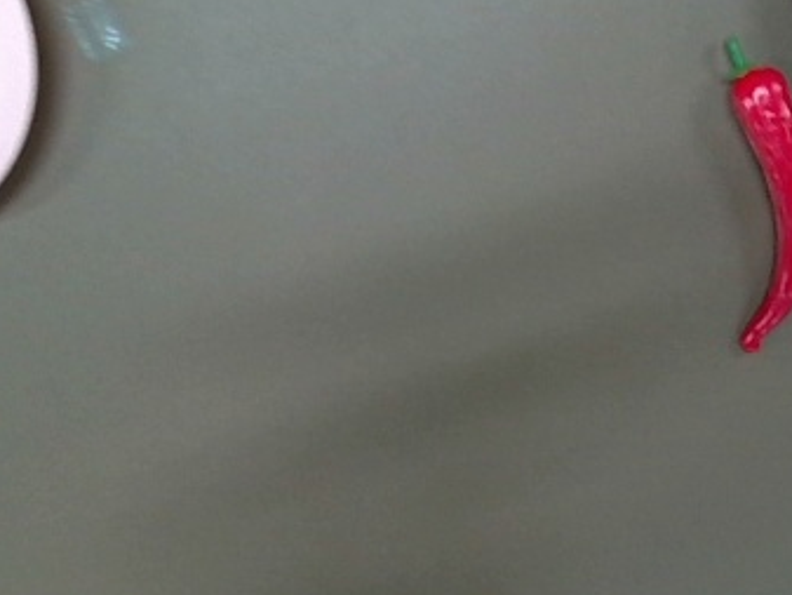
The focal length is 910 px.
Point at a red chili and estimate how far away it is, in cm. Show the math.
Position in the image: (760, 95)
Edges: (769, 70), (781, 321)
Apparent span = √((781 − 769)² + (321 − 70)²) = 251 px
Actual span ≈ 14.1 cm
Distance = focal length × actual span / apparent span = 910 × 14.1 / 251 = 51.1 cm
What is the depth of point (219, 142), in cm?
48.6
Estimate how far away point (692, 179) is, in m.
0.511
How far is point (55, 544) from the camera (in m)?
0.529
